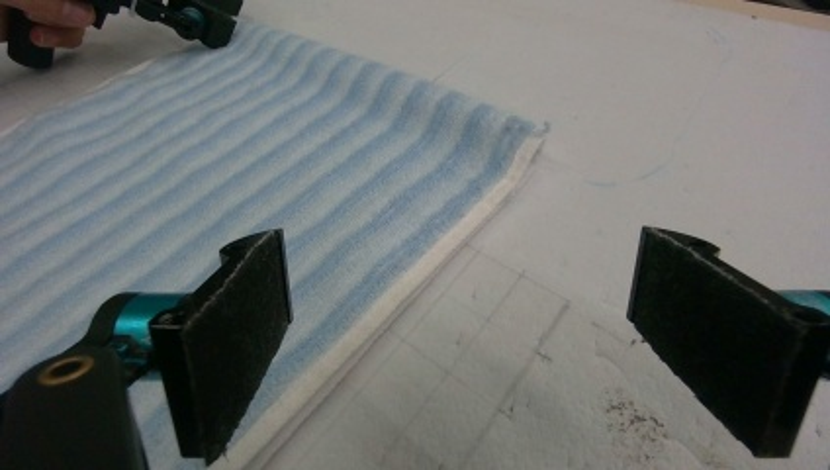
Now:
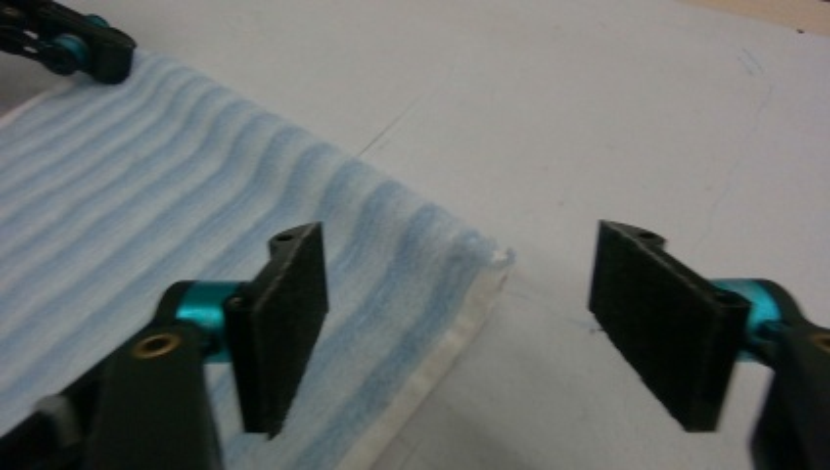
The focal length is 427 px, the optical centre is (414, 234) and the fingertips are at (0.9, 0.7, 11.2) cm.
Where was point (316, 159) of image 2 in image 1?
[398, 80]
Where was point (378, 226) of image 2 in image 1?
[450, 117]
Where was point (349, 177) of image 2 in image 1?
[425, 89]
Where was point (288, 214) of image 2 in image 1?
[377, 118]
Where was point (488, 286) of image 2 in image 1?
[531, 148]
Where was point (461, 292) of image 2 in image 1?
[512, 153]
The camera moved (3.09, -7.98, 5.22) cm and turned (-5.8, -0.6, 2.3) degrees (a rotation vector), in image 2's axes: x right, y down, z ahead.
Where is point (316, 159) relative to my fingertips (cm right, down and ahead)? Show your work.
Match in image 1: (398, 80)
Lens distortion: small
Corrected for the turn = (398, 80) rotated by (5.8, 0.6, -2.3) degrees = (395, 30)
Parallax in y = 30 - 159 = -129 px
Pixels from centre = 30 - 234 = -204 px
Depth = (focal length · move down - pixels from centre · move ahead) / parallax = (427 · (-7.98) - (-204) · 5.22) / (-129) = (-3407.46 - (-1064.88)) / (-129) = -2342.58 / (-129) = 18.2 cm
Right of the camera = (x - centre x) · depth / focal length = (316 - 414) · 18.2 / 427 = -4.2 cm
Down from the camera = (y - centre y) · depth / focal length = (159 - 234) · 18.2 / 427 = -3.2 cm
From the fingertips = (right, down, depth) - fingertips = (-4.2, -3.2, 18.2) - (0.9, 0.7, 11.2) = (-5.1, -3.9, 7.0) cm
Between the fingers? no
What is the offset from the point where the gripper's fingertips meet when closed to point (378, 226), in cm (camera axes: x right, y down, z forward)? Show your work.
Match in image 1: (450, 117)
Lens distortion: small
Corrected for the turn = (450, 117) rotated by (5.8, 0.6, -2.3) degrees = (450, 67)
Parallax in y = 67 - 226 = -159 px
Pixels from centre = 67 - 234 = -167 px
Depth = (focal length · move down - pixels from centre · move ahead) / parallax = (427 · (-7.98) - (-167) · 5.22) / (-159) = (-3407.46 - (-871.74)) / (-159) = -2535.72 / (-159) = 15.9 cm
Right of the camera = (x - centre x) · depth / focal length = (378 - 414) · 15.9 / 427 = -1.3 cm
Down from the camera = (y - centre y) · depth / focal length = (226 - 234) · 15.9 / 427 = -0.3 cm
From the fingertips = (right, down, depth) - fingertips = (-1.3, -0.3, 15.9) - (0.9, 0.7, 11.2) = (-2.2, -1.0, 4.7) cm
Between the fingers? no
